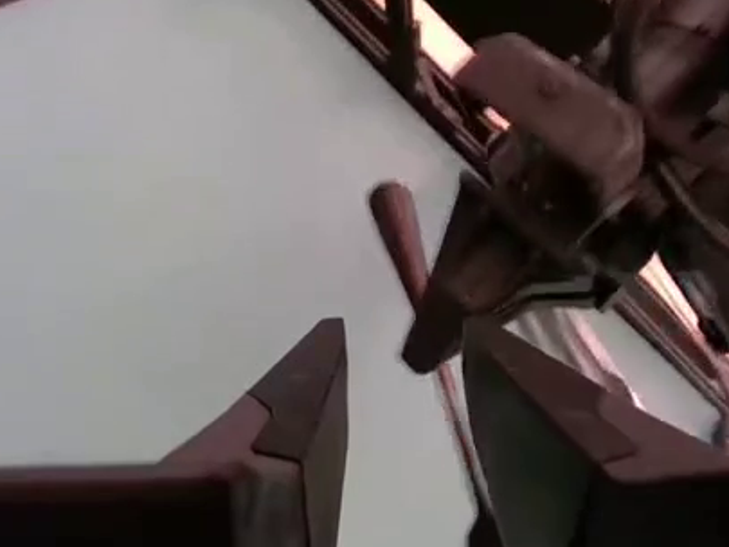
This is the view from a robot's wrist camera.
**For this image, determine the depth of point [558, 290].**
It's about 213 mm away.

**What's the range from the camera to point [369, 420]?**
Approximately 384 mm.

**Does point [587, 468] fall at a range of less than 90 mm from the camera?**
Yes

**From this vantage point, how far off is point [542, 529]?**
Its depth is about 74 mm.

